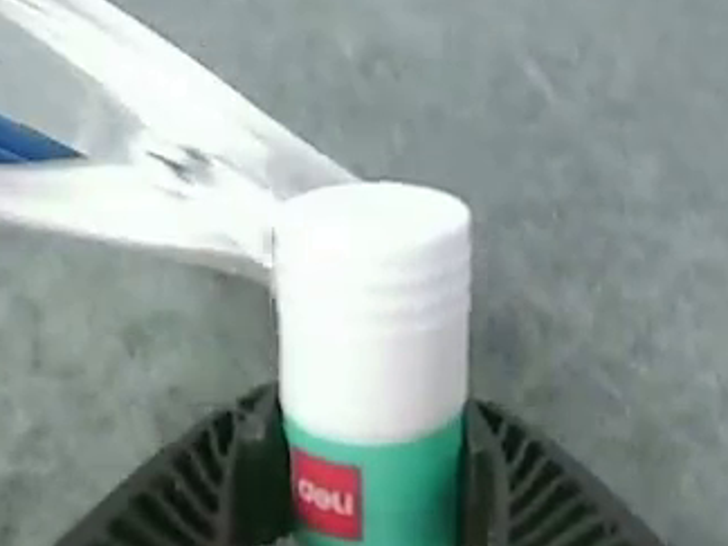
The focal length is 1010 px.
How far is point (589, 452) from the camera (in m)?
0.327
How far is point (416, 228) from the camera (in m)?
0.113
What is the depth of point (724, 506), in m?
0.316
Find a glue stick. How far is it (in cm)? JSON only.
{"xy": [374, 255], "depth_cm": 10.9}
